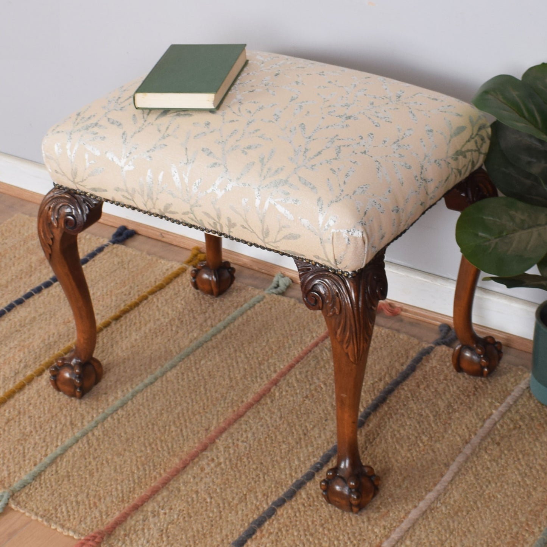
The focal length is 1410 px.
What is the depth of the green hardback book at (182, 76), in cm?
195.5
